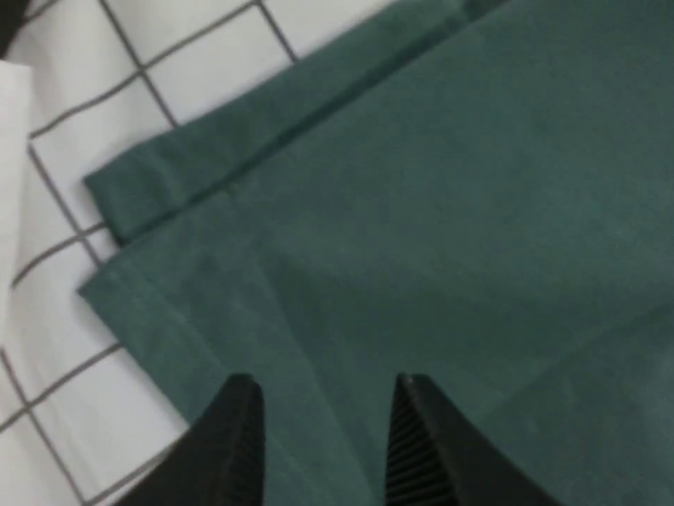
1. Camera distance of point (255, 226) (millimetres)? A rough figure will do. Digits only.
228
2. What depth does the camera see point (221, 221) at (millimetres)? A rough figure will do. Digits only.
227
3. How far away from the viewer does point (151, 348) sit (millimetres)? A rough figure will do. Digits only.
224
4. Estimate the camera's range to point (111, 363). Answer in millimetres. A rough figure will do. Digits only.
222
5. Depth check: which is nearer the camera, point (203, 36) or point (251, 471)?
point (251, 471)
